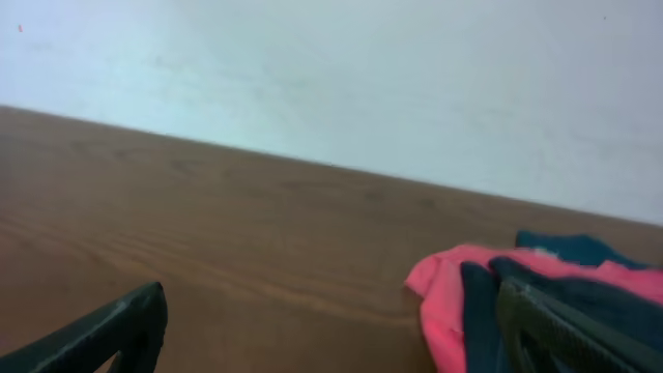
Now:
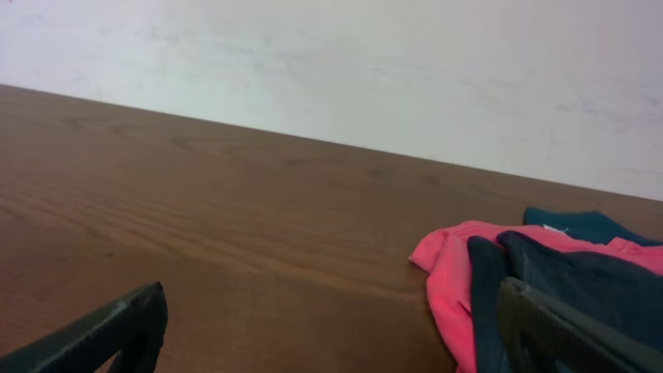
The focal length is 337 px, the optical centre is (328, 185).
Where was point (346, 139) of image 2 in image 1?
[343, 162]
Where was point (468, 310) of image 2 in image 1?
[461, 336]
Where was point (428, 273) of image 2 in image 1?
[422, 298]
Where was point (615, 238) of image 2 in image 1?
[605, 262]
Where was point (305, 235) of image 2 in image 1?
[302, 260]
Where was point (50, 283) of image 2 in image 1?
[53, 310]
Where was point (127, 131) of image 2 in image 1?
[130, 154]
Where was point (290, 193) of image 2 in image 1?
[288, 217]
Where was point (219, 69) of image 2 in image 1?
[220, 95]
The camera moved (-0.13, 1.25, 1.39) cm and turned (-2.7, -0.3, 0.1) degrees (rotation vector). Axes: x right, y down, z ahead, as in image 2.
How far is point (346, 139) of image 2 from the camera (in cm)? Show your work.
In image 1: (343, 162)
Lens distortion: small
Corrected for the turn = (343, 162) rotated by (2.7, 0.3, -0.1) degrees = (345, 146)
Disparity in y = 146 - 139 = 7 px, too small to triangulate
Depth by eye: about 62.0 cm
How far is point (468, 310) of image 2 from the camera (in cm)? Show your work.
In image 1: (461, 336)
Lens distortion: small
Corrected for the turn = (461, 336) rotated by (2.7, 0.3, -0.1) degrees = (461, 317)
Disparity in x = 461 - 468 = -7 px, too small to triangulate
Depth by eye: about 27.5 cm
